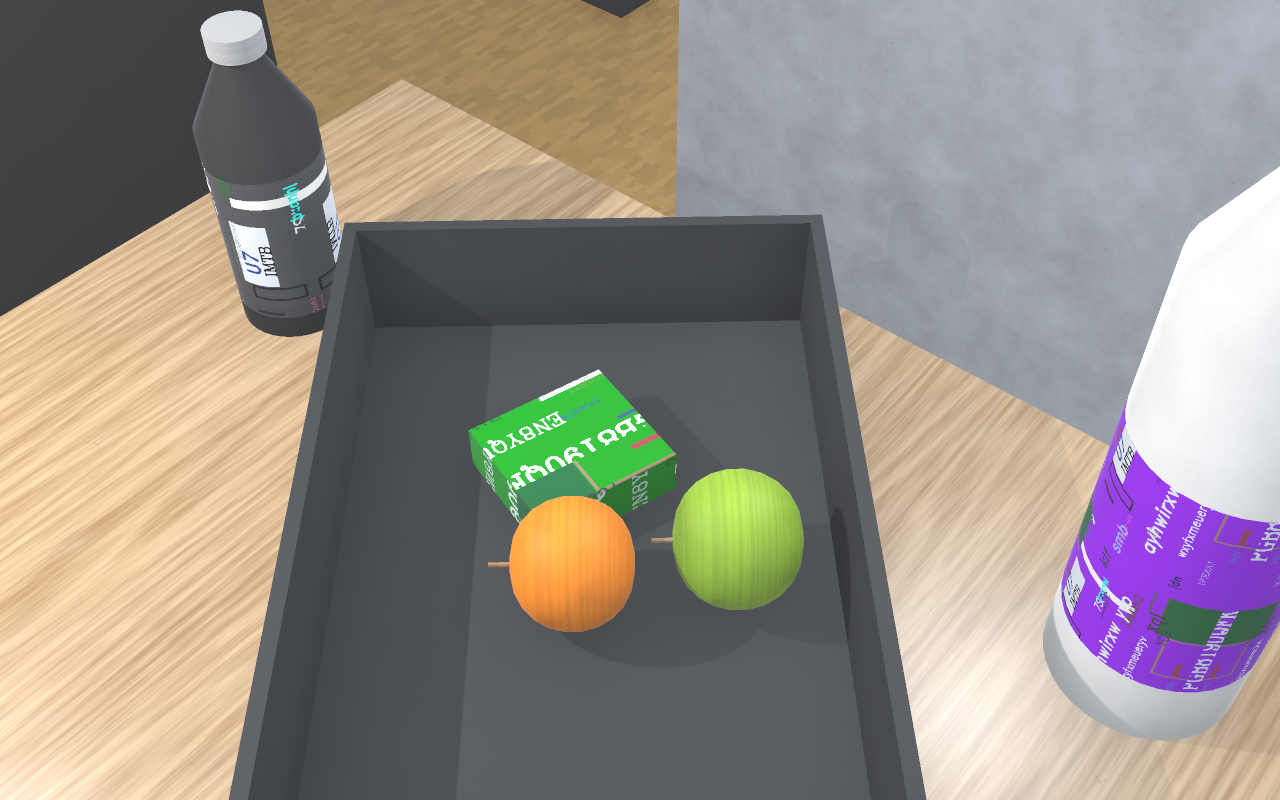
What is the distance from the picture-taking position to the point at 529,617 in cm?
65.4

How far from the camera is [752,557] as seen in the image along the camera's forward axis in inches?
24.09

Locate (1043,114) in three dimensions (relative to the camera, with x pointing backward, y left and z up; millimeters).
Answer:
(-1040, -306, 216)

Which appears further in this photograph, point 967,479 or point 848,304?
point 848,304

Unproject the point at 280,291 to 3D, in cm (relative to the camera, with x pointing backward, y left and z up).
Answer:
(-76.7, 20.1, 6.1)

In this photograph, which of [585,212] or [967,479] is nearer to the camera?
[967,479]

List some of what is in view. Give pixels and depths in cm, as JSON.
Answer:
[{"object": "box", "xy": [574, 450], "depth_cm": 69.0}]

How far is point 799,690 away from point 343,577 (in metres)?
0.227

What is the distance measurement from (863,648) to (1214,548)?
0.155 meters

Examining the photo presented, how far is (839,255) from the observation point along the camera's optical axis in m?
1.274

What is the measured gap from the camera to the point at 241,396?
760mm

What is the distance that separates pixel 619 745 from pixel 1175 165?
63.9 centimetres

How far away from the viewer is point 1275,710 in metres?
0.621

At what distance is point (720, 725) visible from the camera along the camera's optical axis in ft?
2.012

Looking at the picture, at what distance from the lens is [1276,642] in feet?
2.119

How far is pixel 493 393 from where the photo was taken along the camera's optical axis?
756 mm

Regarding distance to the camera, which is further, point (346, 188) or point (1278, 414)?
point (346, 188)

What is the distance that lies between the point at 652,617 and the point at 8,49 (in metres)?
0.604
